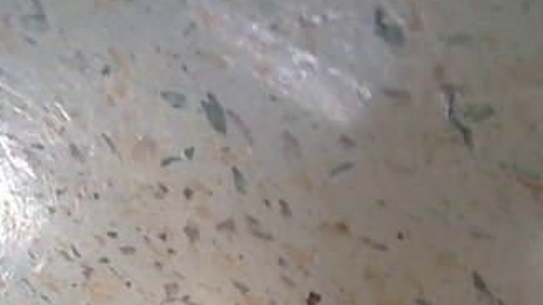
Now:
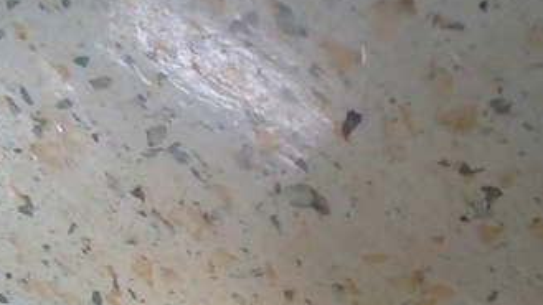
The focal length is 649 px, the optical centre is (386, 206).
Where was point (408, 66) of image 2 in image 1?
[350, 268]
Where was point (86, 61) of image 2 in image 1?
[116, 235]
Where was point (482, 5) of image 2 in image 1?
[400, 236]
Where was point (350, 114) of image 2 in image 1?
[312, 294]
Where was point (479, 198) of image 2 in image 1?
out of view
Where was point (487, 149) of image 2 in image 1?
out of view
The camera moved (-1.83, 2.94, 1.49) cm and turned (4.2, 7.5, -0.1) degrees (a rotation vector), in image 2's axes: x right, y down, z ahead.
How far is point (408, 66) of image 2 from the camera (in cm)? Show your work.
Same point in image 1: (350, 268)
Lens distortion: small
With the camera's turn undone = (350, 268) rotated by (-4.2, -7.5, 0.1) degrees = (263, 318)
Disparity in y = 318 − 66 = 252 px
Pixels from centre = 318 − 206 = 112 px
Depth = (focal length × move down − pixels from centre × move ahead) / disparity = (649 × 2.94 − 112 × 1.49) / 252 = (1908.06 − 166.88) / 252 = 1741.18 / 252 = 6.9 cm
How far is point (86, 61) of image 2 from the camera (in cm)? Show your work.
Same point in image 1: (116, 235)
Lens distortion: small
With the camera's turn undone = (116, 235) rotated by (-4.2, -7.5, 0.1) degrees = (8, 286)
Disparity in y = 286 − 61 = 225 px
Pixels from centre = 286 − 206 = 80 px
Depth = (focal length × move down − pixels from centre × move ahead) / disparity = (649 × 2.94 − 80 × 1.49) / 225 = (1908.06 − 119.2) / 225 = 1788.86 / 225 = 8.0 cm
